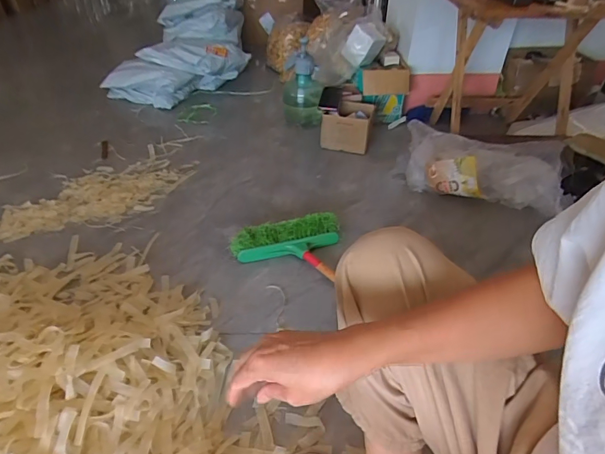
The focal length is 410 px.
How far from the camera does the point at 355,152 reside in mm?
1468

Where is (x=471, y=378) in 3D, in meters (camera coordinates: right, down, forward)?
(0.165, 0.148, 0.403)

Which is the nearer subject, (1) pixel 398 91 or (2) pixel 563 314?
(2) pixel 563 314

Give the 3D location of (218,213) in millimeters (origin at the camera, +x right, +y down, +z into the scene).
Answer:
(-244, -40, 1198)

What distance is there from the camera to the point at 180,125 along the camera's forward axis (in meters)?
1.63

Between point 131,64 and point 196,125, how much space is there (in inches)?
18.27

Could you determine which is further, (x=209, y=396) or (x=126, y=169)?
(x=126, y=169)

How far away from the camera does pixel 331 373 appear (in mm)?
352

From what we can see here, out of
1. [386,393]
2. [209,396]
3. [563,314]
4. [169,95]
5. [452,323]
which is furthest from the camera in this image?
[169,95]

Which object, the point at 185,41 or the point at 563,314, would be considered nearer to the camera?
the point at 563,314

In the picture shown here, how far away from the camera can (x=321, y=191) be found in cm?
132.2

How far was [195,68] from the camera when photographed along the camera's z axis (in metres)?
1.78

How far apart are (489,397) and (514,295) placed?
0.353ft

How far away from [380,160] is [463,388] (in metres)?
1.16

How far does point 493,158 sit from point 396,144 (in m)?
0.43

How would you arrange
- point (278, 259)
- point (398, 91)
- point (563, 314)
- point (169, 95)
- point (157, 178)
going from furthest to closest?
point (169, 95), point (398, 91), point (157, 178), point (278, 259), point (563, 314)

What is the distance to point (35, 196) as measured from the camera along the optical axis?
4.148 feet

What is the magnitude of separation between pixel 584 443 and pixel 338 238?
2.832 ft

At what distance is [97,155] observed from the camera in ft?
4.71

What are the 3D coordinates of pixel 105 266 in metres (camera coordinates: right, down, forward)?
(-0.484, 0.097, 1.012)

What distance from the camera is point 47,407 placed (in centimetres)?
66.8

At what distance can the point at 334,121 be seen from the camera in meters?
1.42

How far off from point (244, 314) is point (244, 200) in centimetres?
43.7
